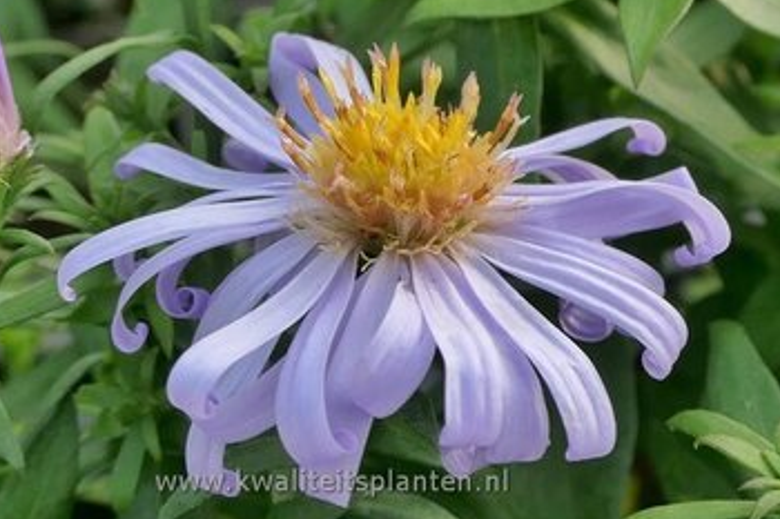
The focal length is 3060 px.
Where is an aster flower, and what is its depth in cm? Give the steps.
Location: (393, 268)
Edges: (85, 241), (714, 255)
Span in the image = √((714 - 85)² + (255 - 241)²) = 629 px
Physical span ≈ 3.5 cm
Distance = focal length × physical span / span in the image = 3060 × 3.5 / 629 = 17.0 cm
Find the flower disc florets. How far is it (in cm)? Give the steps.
Location: (400, 161)
Edges: (295, 161), (509, 161)
Span in the image = 509 - 295 = 214 px
Physical span ≈ 1.2 cm
Distance = focal length × physical span / span in the image = 3060 × 1.2 / 214 = 17.2 cm
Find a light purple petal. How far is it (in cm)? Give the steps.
Location: (620, 212)
Edges: (498, 201), (727, 226)
Span in the image = √((727 - 498)² + (226 - 201)²) = 230 px
Physical span ≈ 1.3 cm
Distance = focal length × physical span / span in the image = 3060 × 1.3 / 230 = 17.3 cm
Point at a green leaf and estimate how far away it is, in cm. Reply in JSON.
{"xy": [691, 108], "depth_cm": 20.1}
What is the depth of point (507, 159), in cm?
17.6
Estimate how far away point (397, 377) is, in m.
0.161
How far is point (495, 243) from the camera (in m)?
0.172
